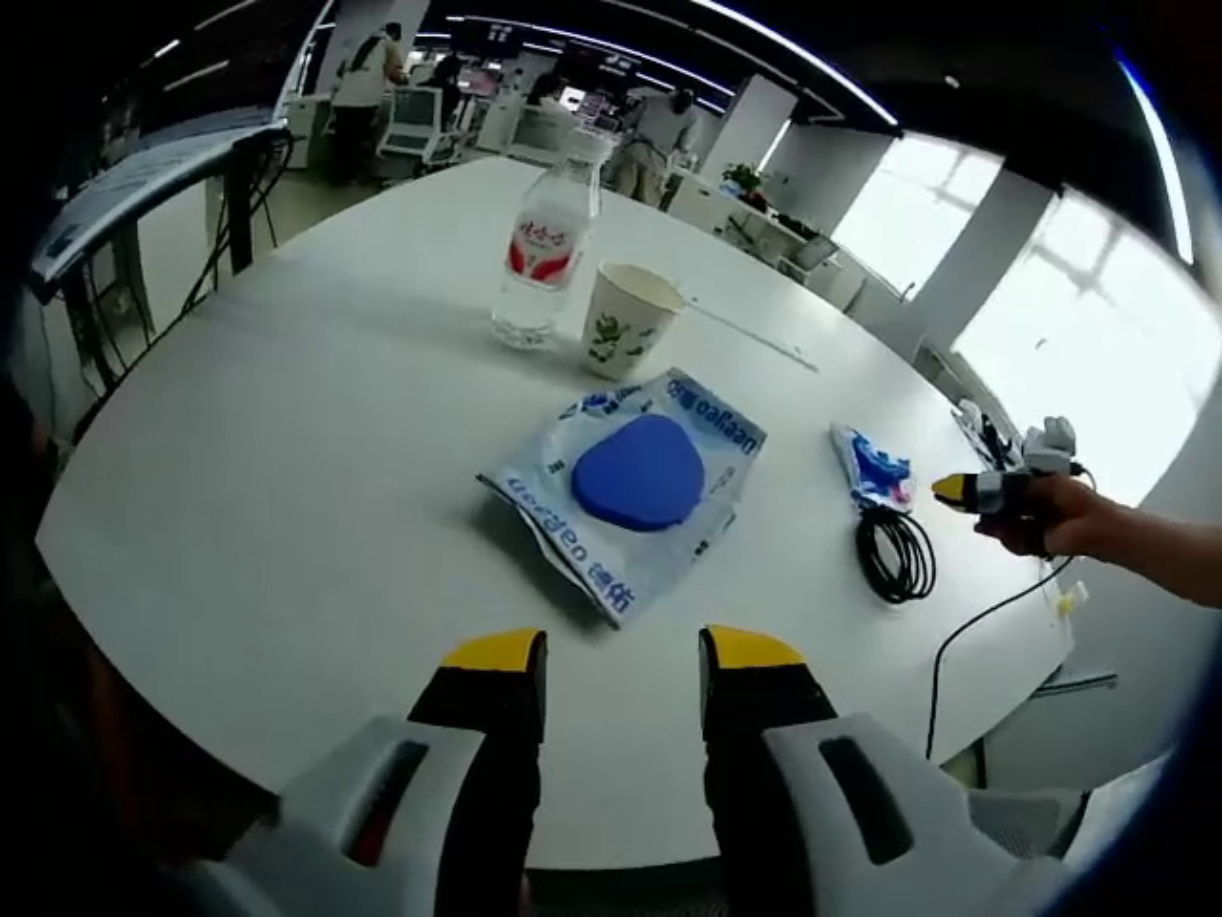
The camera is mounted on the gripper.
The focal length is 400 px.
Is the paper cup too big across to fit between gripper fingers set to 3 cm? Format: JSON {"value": true}
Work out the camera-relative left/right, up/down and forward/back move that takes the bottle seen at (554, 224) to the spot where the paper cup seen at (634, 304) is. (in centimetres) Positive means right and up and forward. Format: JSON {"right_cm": 5.3, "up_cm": -4.7, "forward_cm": 3.7}
